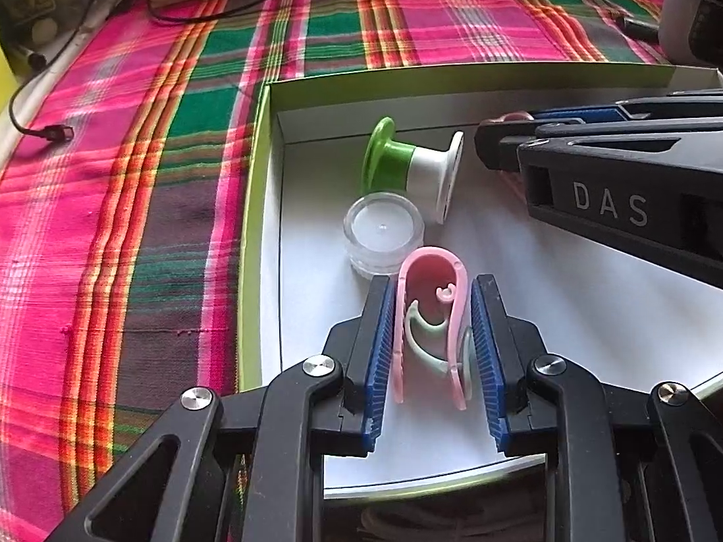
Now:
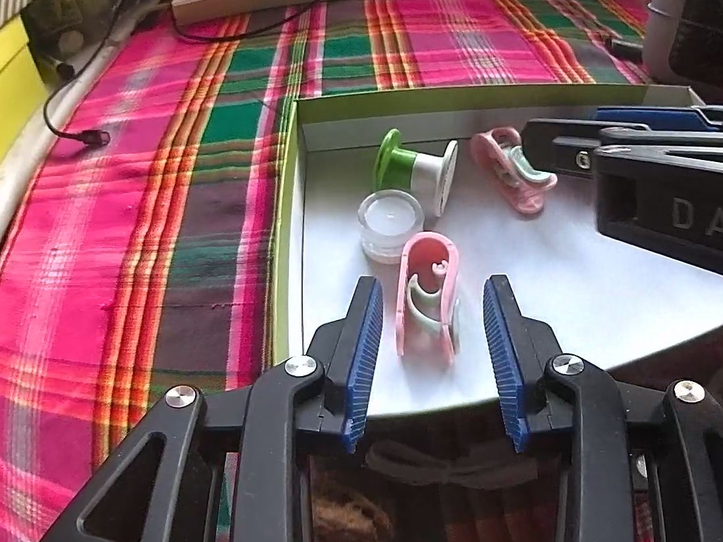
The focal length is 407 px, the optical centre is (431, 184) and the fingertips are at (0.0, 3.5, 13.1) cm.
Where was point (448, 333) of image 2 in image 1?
[457, 376]
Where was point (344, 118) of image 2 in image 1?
[327, 103]
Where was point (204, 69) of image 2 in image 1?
[176, 53]
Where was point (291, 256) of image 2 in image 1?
[263, 272]
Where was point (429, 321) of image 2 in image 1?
[434, 360]
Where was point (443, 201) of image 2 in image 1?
[446, 205]
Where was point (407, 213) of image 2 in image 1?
[403, 222]
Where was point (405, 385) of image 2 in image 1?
[406, 437]
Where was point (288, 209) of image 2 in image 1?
[259, 213]
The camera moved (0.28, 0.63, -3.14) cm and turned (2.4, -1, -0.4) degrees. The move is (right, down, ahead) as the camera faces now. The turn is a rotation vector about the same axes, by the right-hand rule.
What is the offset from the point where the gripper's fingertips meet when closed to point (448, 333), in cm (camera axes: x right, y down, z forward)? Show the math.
In image 1: (457, 376)
Lens distortion: too large to triangulate
Estimated depth: about 13.2 cm
Right of the camera: about 0.6 cm
Down from the camera: about 5.1 cm
From the fingertips = (right, down, depth) - fingertips = (0.6, 5.1, 13.2) - (0.0, 3.5, 13.1) = (0.6, 1.6, 0.1) cm
Between the fingers? maybe
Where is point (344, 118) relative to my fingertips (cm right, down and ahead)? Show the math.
In image 1: (327, 103)
Lens distortion: small
Corrected for the turn = (327, 103) rotated by (-2.4, 1, 0.4) degrees = (336, 120)
Parallax in x = 336 - 344 = -8 px, too small to triangulate
Estimated depth: about 19.8 cm
Right of the camera = (x - centre x) * depth / focal length = (344 - 431) * 19.8 / 407 = -4.2 cm
Down from the camera = (y - centre y) * depth / focal length = (118 - 184) * 19.8 / 407 = -3.2 cm
From the fingertips = (right, down, depth) - fingertips = (-4.2, -3.2, 19.8) - (0.0, 3.5, 13.1) = (-4.2, -6.7, 6.7) cm
Between the fingers? no
